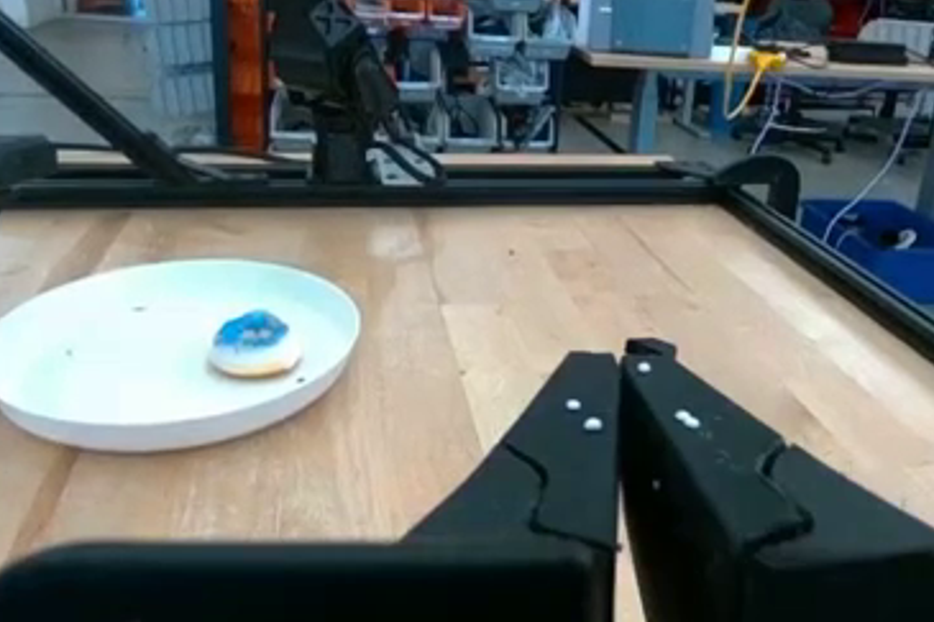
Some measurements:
Find the left/right offset of the larger blue donut relative to the tips of the gripper. Answer in meters. Reply in plain English. 0.167 metres to the left or so.
How far is the larger blue donut in front of your fingers, counting only the direction they point in meters? Reply in plain English. Roughly 0.308 metres.
